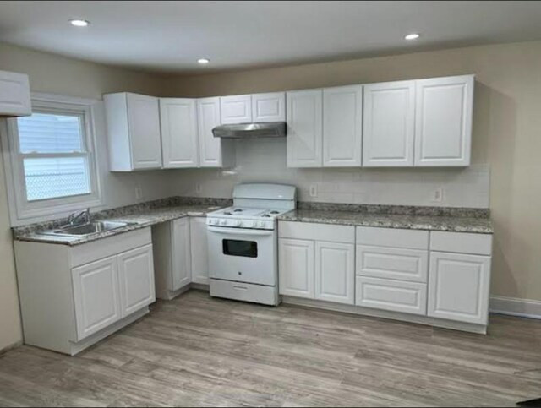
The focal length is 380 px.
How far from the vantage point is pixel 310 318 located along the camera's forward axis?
3.60 meters

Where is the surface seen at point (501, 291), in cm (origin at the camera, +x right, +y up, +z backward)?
(220, -84, -360)

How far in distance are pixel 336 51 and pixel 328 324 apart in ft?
8.27

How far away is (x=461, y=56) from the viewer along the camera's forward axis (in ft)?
11.4

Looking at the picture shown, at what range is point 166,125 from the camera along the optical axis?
166 inches

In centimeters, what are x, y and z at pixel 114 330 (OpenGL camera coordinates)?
(-139, -113, -337)

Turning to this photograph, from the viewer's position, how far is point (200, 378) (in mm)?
2654

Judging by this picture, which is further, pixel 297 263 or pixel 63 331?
pixel 297 263

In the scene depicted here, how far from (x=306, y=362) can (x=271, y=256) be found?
3.87 ft

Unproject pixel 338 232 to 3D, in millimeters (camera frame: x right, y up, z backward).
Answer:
(639, -270, -3551)

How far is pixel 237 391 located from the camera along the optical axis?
2502mm

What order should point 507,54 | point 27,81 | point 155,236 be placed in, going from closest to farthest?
1. point 27,81
2. point 507,54
3. point 155,236

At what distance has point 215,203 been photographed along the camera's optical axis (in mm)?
4727

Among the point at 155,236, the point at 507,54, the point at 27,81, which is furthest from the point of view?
the point at 155,236

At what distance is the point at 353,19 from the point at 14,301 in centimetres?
343

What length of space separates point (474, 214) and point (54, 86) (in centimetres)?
403

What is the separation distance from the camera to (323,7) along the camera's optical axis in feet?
7.68

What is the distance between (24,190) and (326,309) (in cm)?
294

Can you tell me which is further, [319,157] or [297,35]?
[319,157]

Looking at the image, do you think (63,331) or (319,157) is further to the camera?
(319,157)

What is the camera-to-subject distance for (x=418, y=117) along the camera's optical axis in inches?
133

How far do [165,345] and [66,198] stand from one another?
1.67m

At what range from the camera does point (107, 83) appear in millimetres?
3926
